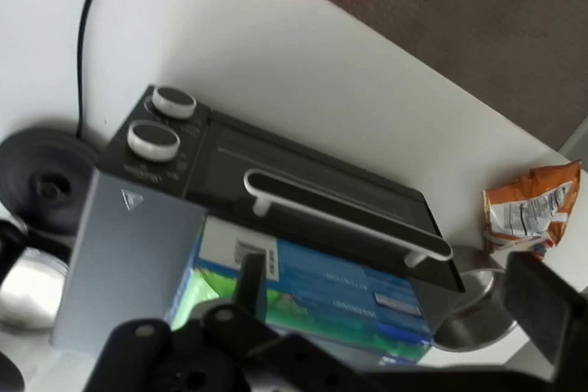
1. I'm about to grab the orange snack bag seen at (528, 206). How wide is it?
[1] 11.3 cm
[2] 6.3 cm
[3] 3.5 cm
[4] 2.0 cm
[1]
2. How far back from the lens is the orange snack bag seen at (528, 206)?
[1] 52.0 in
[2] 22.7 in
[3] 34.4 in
[2]
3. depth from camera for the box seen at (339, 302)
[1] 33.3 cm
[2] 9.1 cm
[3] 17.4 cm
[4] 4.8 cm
[1]
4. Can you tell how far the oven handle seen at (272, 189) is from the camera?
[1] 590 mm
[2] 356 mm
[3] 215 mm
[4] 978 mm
[2]
